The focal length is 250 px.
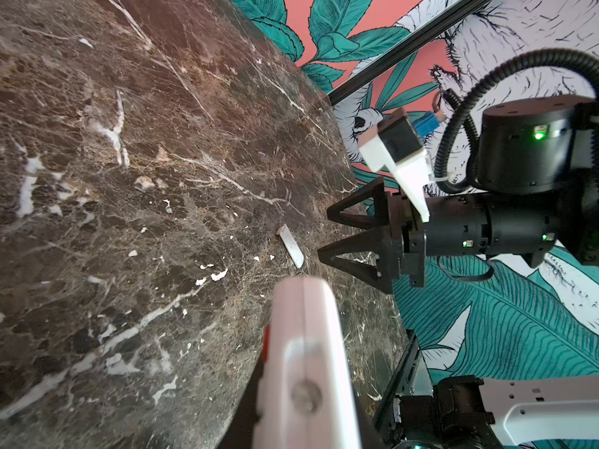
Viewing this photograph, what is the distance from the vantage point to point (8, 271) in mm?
137

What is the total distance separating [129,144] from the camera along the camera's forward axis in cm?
21.4

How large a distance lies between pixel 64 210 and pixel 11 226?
0.085 feet

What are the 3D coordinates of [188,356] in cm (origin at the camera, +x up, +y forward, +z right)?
(-9.7, 20.2, -8.8)

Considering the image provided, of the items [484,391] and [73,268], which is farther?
[484,391]

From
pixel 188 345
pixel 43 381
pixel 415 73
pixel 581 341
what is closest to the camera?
pixel 43 381

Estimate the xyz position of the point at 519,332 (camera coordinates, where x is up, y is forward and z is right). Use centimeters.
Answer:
(-23.8, 60.6, 51.8)

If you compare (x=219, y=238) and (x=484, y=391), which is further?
(x=484, y=391)

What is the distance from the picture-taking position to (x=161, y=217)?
21.8 centimetres

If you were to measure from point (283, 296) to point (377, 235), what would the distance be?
0.172 meters

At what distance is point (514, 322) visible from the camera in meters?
0.610

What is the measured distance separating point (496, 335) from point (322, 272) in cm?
52.7

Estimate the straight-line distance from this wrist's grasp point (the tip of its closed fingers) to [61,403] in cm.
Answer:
14.3

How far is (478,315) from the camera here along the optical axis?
25.49 inches

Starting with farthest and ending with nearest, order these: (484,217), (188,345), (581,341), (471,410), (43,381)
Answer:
(581,341), (471,410), (484,217), (188,345), (43,381)

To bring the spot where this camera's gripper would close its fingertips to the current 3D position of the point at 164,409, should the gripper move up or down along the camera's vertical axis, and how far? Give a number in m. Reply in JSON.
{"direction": "down", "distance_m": 0.072}

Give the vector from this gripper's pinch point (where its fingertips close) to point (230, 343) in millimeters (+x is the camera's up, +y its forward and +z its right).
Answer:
(-55, 140, -63)

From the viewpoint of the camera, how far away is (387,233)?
0.735 ft

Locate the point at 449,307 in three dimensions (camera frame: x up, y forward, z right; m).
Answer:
(-0.207, 0.681, 0.399)

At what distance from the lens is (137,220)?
0.659ft

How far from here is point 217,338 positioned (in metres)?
0.227

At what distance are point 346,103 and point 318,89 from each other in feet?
0.525

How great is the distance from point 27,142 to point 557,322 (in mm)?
890

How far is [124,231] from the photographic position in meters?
0.191

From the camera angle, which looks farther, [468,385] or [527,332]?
[527,332]

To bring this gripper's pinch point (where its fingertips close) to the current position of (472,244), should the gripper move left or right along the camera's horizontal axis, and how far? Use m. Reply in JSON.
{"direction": "right", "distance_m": 0.160}

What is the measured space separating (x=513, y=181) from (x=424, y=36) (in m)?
0.709
